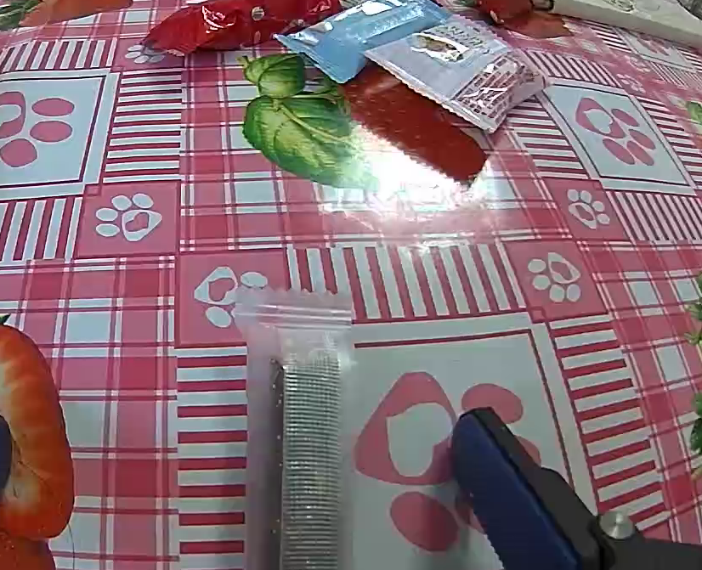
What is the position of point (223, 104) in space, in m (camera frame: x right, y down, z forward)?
(-0.043, -0.064, 0.173)

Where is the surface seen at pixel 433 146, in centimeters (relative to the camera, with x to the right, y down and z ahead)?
(3.0, -4.8, 17.8)

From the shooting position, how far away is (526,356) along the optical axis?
0.137 m

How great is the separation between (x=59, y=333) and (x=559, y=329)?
0.446 ft

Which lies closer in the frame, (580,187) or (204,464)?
(204,464)

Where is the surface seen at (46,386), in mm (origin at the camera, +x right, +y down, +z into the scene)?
(-70, 25, 106)

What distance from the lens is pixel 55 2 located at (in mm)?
205

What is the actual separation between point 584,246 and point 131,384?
0.145 m

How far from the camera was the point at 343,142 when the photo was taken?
0.171 metres

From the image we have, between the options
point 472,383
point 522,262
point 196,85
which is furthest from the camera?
point 196,85

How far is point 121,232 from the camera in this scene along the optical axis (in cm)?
13.4

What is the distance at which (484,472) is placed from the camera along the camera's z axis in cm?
9.9

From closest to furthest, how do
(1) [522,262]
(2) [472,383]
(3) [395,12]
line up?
1. (2) [472,383]
2. (1) [522,262]
3. (3) [395,12]

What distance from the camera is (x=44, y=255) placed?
0.125m

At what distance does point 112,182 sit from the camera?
14.4 cm

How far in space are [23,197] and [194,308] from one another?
69 millimetres

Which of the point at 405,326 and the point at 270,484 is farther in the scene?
the point at 405,326

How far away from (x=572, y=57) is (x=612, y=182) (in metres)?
0.102

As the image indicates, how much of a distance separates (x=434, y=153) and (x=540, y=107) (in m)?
0.072

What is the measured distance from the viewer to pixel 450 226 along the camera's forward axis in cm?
15.8

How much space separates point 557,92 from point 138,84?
0.185m

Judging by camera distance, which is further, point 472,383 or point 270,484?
point 472,383

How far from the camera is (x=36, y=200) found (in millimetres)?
135
